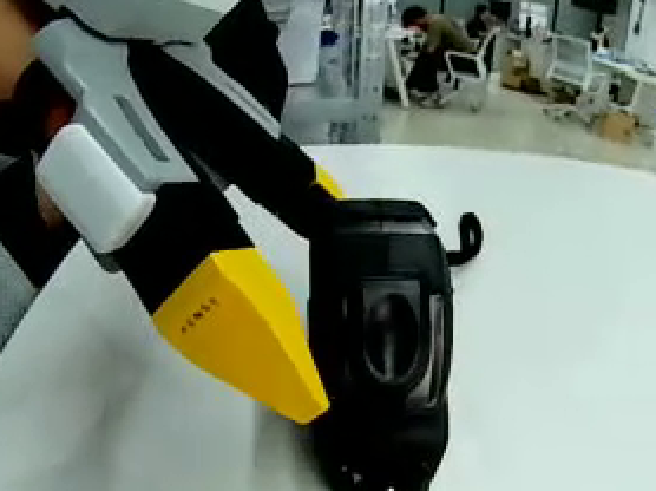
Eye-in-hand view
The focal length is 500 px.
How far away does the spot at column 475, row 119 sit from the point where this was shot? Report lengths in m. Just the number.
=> 3.906
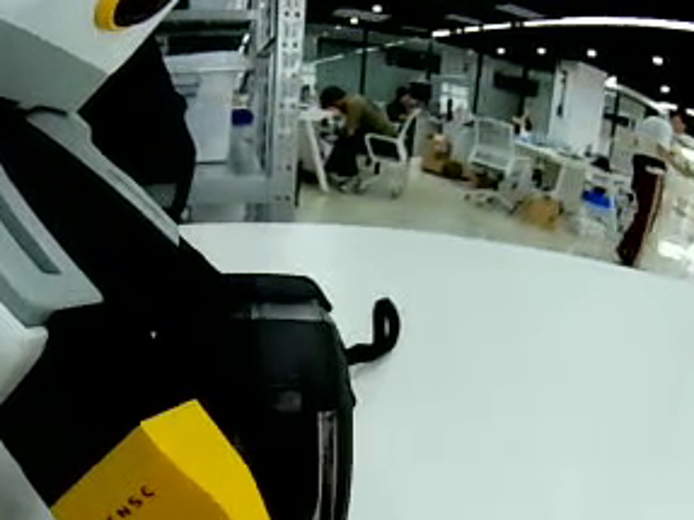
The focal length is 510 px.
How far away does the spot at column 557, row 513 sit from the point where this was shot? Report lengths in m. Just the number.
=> 0.173
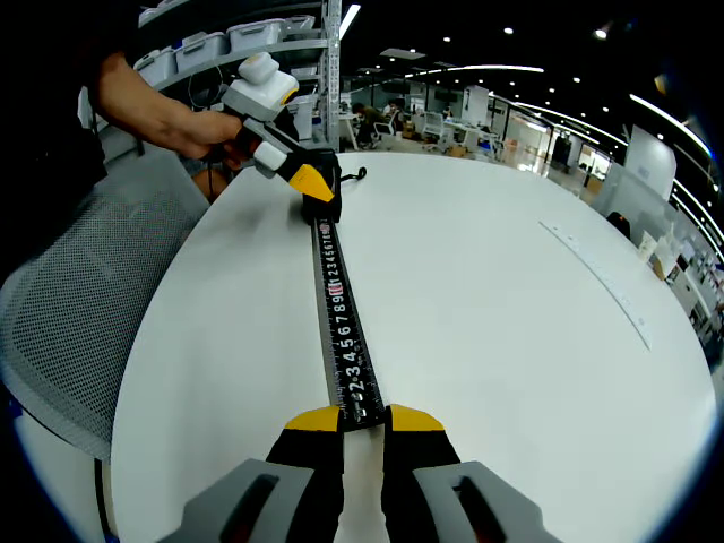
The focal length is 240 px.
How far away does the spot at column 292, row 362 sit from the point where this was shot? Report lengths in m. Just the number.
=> 0.149
